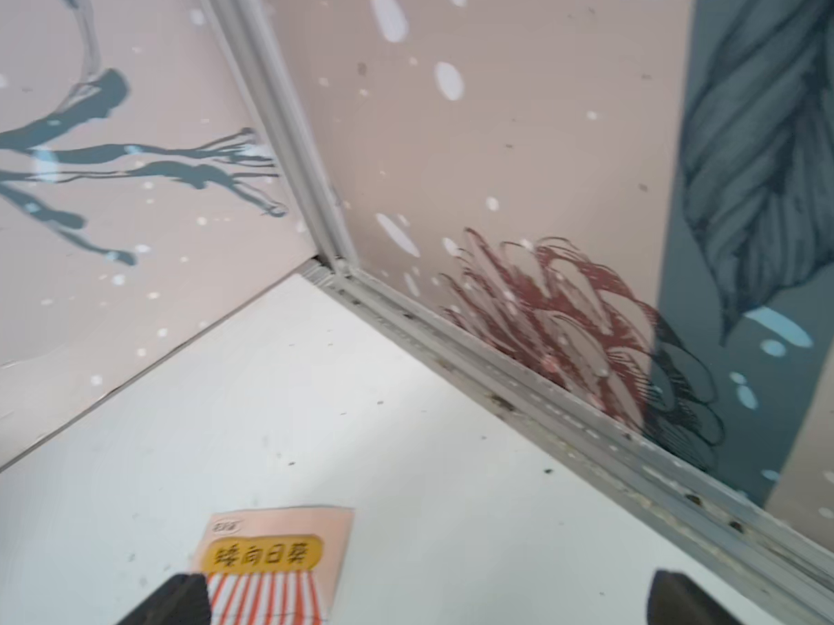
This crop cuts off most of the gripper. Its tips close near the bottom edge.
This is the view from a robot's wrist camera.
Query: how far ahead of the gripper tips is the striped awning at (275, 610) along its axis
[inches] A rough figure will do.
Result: 5 inches
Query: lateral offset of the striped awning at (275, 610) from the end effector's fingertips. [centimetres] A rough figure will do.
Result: 9 centimetres left
